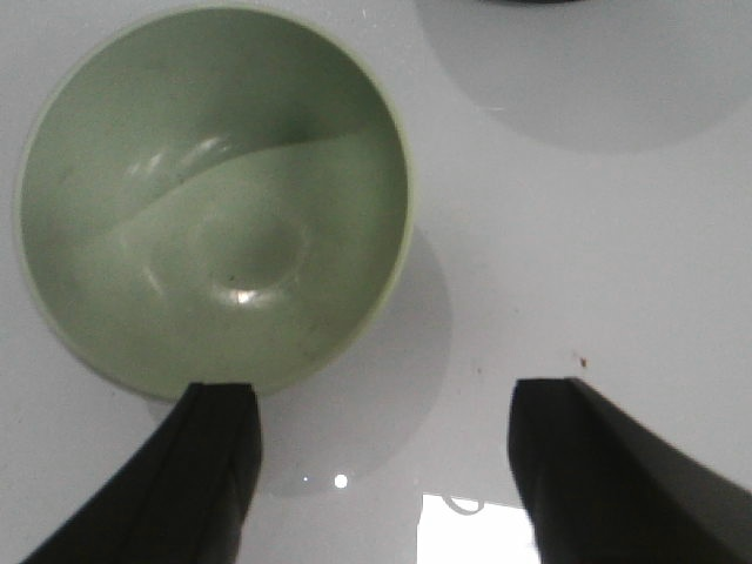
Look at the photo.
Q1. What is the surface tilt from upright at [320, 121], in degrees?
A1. ~34°

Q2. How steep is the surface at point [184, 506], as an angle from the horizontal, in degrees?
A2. ~59°

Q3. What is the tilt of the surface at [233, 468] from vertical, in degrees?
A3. ~3°

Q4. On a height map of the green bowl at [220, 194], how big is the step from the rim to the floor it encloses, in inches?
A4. ~2.1 inches

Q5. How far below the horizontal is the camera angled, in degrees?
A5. ~82°

